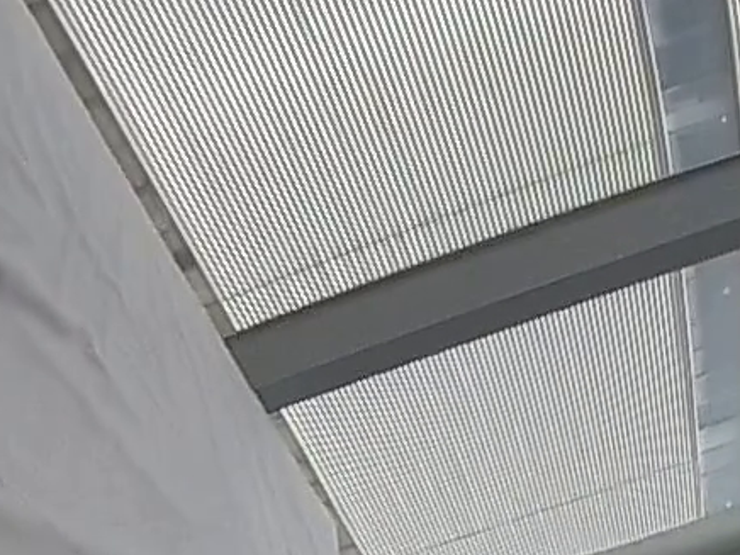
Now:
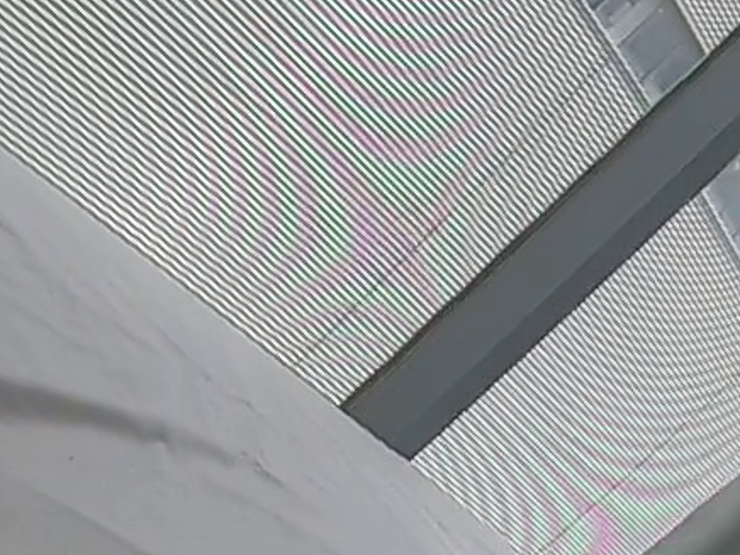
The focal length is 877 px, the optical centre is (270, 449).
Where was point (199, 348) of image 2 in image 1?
[97, 217]
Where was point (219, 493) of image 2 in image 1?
[31, 352]
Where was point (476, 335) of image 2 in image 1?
[383, 321]
